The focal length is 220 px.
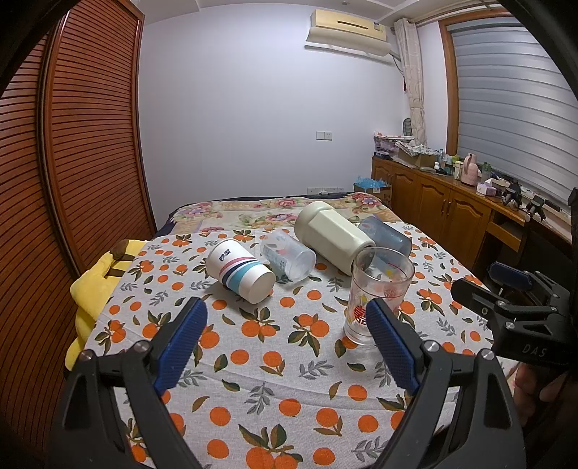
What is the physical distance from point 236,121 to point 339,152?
3.622 feet

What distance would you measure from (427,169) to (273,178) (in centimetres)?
149.7

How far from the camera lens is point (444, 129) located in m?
1.530

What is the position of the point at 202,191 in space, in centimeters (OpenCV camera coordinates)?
(-87.8, -50.6, 215.0)

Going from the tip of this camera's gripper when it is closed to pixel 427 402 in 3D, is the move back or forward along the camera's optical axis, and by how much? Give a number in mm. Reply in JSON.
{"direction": "back", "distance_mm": 88}

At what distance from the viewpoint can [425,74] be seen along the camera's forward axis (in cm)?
147.7

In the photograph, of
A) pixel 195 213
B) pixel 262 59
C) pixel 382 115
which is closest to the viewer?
pixel 195 213

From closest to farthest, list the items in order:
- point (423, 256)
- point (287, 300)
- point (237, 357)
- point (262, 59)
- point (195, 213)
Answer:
point (237, 357) → point (287, 300) → point (423, 256) → point (195, 213) → point (262, 59)

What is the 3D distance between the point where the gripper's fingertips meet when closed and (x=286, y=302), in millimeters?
185

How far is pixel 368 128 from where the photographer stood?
2.101 meters

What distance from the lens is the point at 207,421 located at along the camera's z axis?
5.86 inches

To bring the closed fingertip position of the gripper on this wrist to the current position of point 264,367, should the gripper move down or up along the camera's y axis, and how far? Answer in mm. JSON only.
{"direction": "down", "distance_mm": 104}

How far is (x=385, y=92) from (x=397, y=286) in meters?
2.619

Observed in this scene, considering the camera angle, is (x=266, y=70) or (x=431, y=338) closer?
(x=431, y=338)

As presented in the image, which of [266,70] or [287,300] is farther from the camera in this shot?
[266,70]

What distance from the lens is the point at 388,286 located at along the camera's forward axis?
182 millimetres

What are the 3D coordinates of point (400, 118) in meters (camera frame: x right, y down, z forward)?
(1.332, -1.427, 2.071)

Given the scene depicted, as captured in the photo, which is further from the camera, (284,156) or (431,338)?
(284,156)

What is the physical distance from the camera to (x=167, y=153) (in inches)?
74.46

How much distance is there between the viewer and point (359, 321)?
0.717ft

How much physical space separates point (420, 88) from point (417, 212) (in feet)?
4.357

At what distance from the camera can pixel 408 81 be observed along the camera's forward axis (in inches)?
62.93

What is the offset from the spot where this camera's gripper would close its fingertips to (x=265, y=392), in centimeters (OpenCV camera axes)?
(-2.1, 11.8, 5.5)

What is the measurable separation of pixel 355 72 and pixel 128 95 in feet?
6.957

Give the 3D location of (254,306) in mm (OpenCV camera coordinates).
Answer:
(-46, 92, 298)

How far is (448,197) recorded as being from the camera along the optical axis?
1290mm

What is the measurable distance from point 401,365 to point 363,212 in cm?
134.4
